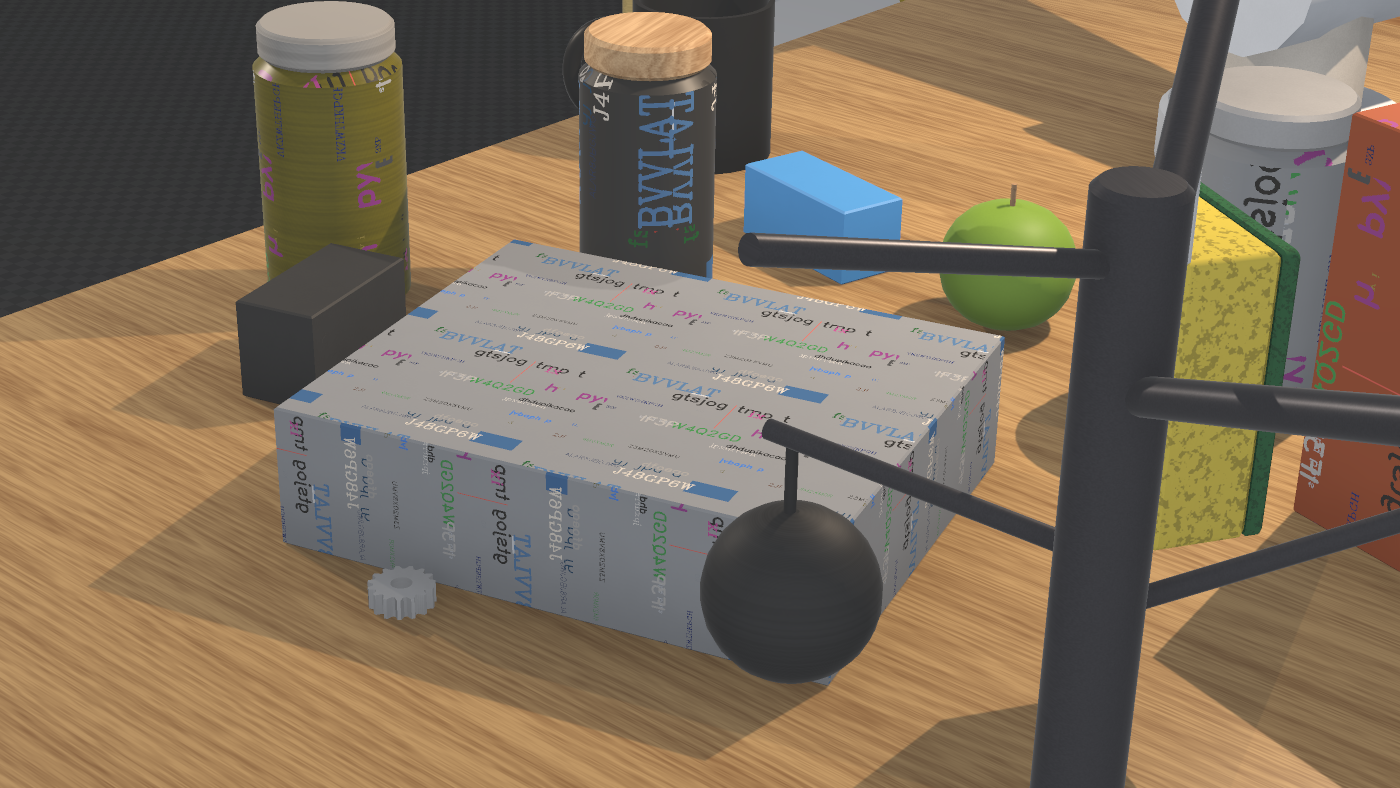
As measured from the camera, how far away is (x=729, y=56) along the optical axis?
1.18 metres

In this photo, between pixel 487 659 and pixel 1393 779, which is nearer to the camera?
pixel 1393 779

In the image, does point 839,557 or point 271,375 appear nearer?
point 839,557

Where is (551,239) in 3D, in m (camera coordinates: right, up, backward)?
(-0.072, 0.075, -1.127)

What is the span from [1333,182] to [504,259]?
0.34 m

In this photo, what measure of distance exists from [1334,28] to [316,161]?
0.52 meters

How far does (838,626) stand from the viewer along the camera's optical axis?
0.61 metres

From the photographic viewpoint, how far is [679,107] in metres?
1.00

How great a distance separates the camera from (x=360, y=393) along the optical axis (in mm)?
845

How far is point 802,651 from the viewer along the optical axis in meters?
0.61

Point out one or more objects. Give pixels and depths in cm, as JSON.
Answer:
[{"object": "gear", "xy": [401, 592], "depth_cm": 81.3}, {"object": "jar", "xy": [648, 141], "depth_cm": 100.3}]

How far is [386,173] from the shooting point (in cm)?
101.3

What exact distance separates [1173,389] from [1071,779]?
120mm

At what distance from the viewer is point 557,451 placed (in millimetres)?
807

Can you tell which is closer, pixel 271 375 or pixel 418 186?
pixel 271 375

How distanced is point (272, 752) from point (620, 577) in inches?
5.27

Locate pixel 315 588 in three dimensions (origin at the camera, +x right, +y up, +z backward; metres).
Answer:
(-0.138, -0.070, -0.830)

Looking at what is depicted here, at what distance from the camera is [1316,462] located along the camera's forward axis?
0.88 metres
